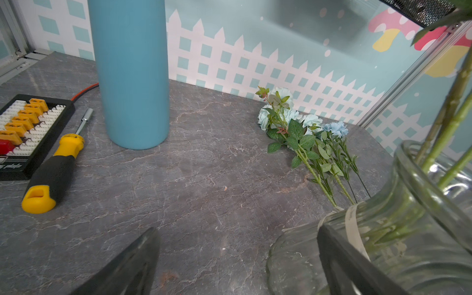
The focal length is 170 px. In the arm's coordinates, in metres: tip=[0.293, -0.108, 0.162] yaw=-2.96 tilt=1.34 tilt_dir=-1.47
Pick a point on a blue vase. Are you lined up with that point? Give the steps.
Blue vase: pixel (126, 22)
Where the gripper would land if it went straight down: (196, 292)
Offset right in the image ≈ -0.135 m
Offset up in the image ≈ 0.167 m
Image right, in the arm's axes = (cos(yaw), sin(yaw)) = (cos(-2.96), sin(-2.96)) = (-0.984, -0.181)
Image up, in the arm's axes = (-sin(yaw), cos(yaw)) = (0.181, -0.984)
Move = offset right × image right + offset up × image up = -0.135 × (-0.984, -0.181) + 0.167 × (0.181, -0.984) = (0.163, -0.140) m
Goal = tip + move = (0.293, -0.108) + (0.163, -0.140) = (0.456, -0.248) m
Distance to move = √(0.163² + (-0.140)²) = 0.215 m
Lined up (within 0.02 m)? 0.215 ≥ 0.02, so no
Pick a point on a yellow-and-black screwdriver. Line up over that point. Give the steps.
Yellow-and-black screwdriver: pixel (50, 182)
Where the gripper would land if it went straight down: (196, 292)
Offset right in the image ≈ -0.187 m
Offset up in the image ≈ 0.076 m
Image right, in the arm's axes = (cos(yaw), sin(yaw)) = (cos(-2.96), sin(-2.96)) = (-0.984, -0.181)
Image up, in the arm's axes = (-sin(yaw), cos(yaw)) = (0.181, -0.984)
Move = offset right × image right + offset up × image up = -0.187 × (-0.984, -0.181) + 0.076 × (0.181, -0.984) = (0.198, -0.041) m
Goal = tip + move = (0.293, -0.108) + (0.198, -0.041) = (0.491, -0.149) m
Distance to move = √(0.198² + (-0.041)²) = 0.202 m
Lined up before moving (within 0.02 m)? 0.202 ≥ 0.02, so no
